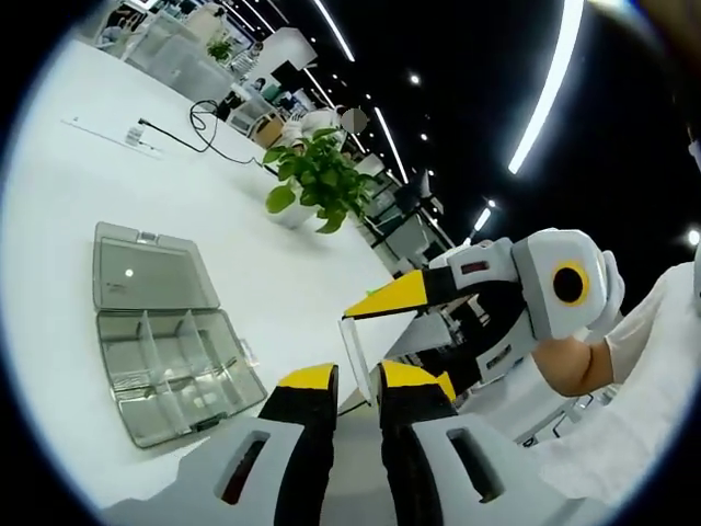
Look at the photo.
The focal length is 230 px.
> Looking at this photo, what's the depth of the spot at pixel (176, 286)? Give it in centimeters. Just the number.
21.4
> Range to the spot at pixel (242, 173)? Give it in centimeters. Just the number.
66.1
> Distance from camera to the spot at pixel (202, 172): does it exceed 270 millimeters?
Yes
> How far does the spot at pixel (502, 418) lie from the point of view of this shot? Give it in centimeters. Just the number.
146.5
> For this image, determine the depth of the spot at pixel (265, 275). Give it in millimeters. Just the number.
443
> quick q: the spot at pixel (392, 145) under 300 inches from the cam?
Yes
